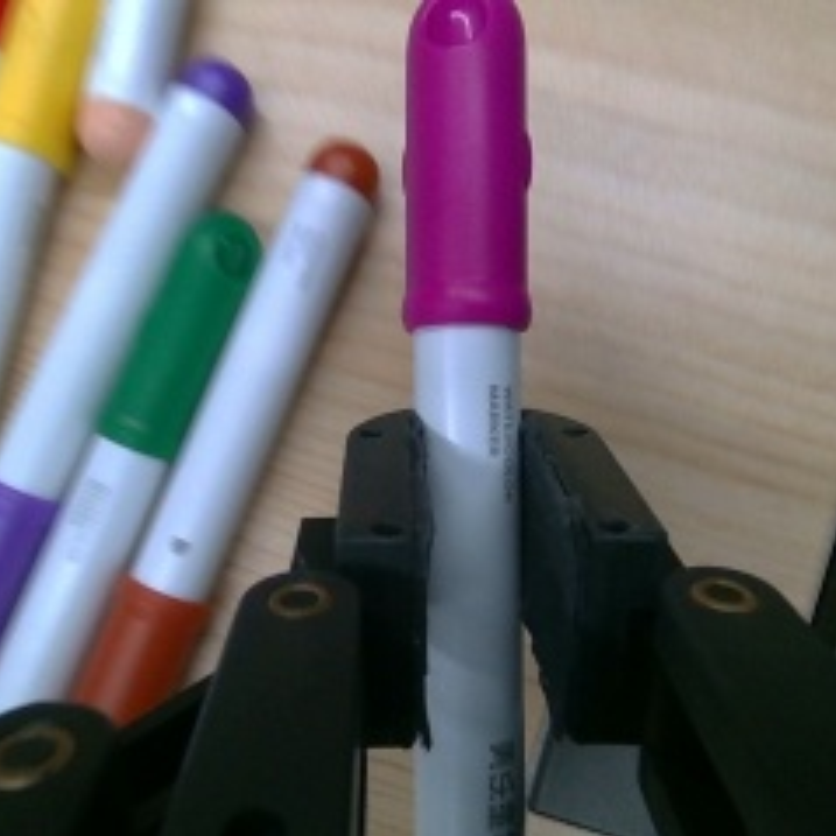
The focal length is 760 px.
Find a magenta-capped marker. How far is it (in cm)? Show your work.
Position in the image: (470, 155)
Opposite edges: (407, 166), (529, 166)
Size in the image = 529 - 407 = 122 px
Actual size: about 1.6 cm
Depth = focal length * actual size / size in the image = 760 * 1.6 / 122 = 10.0 cm
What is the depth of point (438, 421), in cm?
9.6
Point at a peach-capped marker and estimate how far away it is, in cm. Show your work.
Position in the image: (134, 666)
Opposite edges: (198, 417), (268, 447)
Size in the image = sqrt((268 - 198)^2 + (447 - 417)^2) = 76 px
Actual size: about 1.4 cm
Depth = focal length * actual size / size in the image = 760 * 1.4 / 76 = 14.0 cm
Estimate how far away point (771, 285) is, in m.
0.150
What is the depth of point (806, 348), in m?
0.149
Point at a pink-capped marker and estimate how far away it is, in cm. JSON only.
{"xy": [463, 309], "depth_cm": 9.4}
